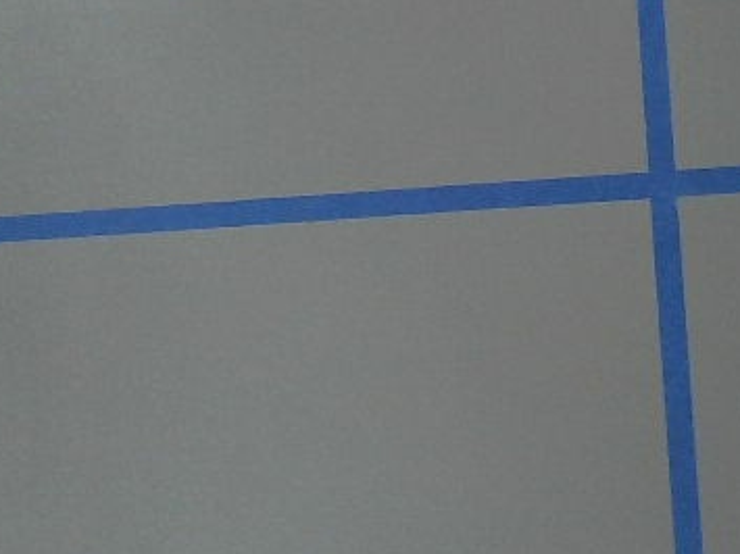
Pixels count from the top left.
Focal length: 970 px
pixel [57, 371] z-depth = 39 centimeters.
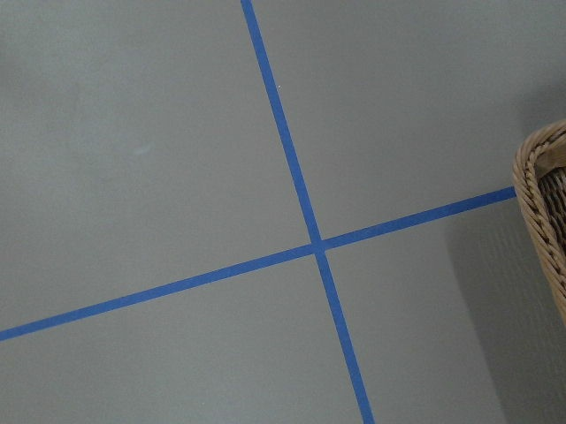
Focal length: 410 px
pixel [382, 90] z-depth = 39 centimeters.
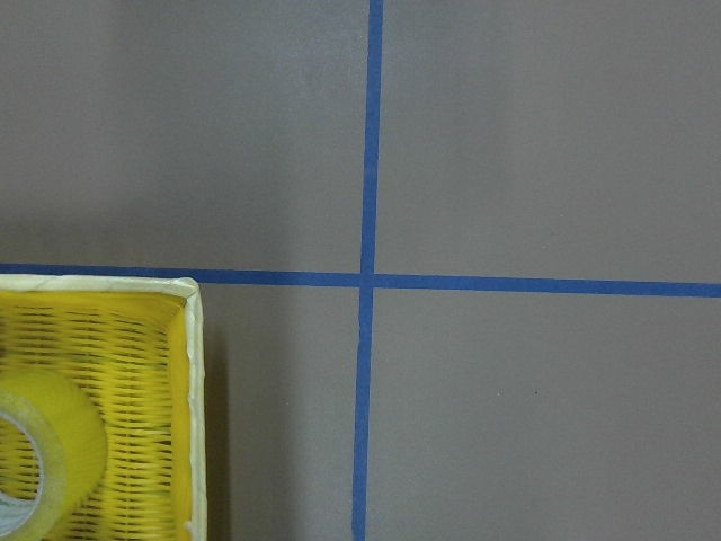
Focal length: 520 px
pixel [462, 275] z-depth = 38 centimeters.
